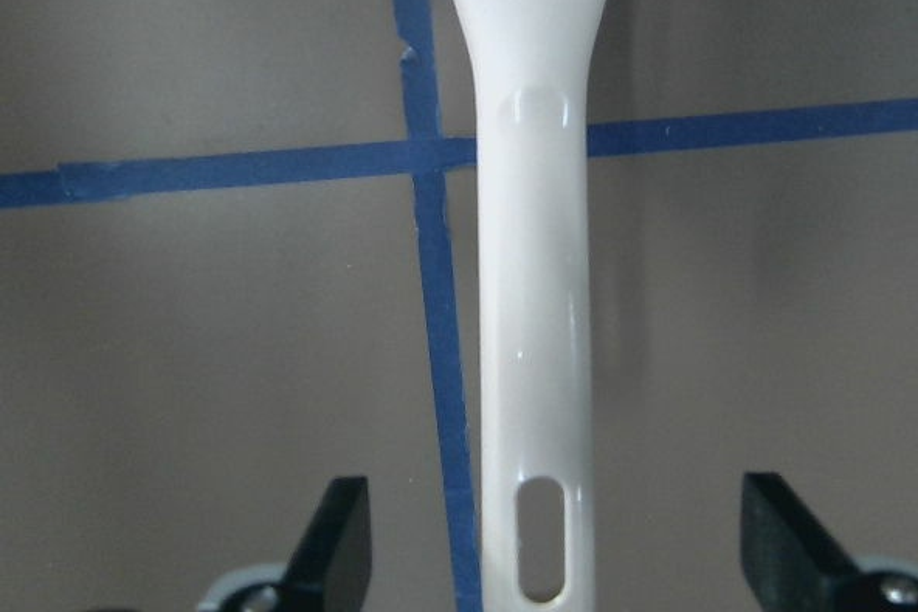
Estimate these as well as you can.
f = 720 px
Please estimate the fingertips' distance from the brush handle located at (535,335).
42 millimeters.
